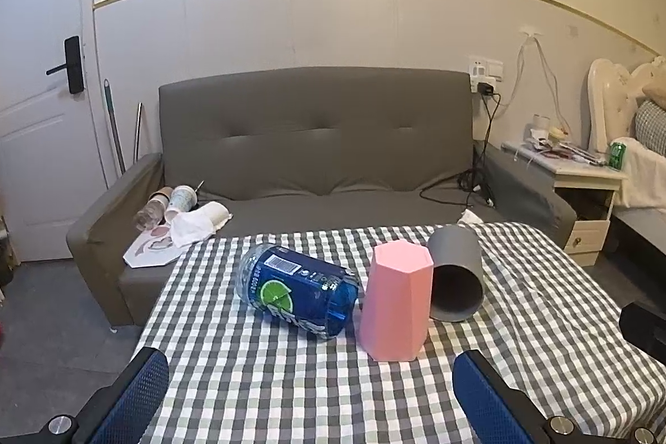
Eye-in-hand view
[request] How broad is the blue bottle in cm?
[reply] 6.6 cm
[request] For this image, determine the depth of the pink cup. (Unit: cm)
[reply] 27.0 cm
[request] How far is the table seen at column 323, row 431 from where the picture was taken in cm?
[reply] 24.1 cm
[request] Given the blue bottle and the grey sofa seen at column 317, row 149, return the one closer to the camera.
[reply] The blue bottle
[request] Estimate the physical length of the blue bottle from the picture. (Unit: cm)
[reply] 12.0 cm
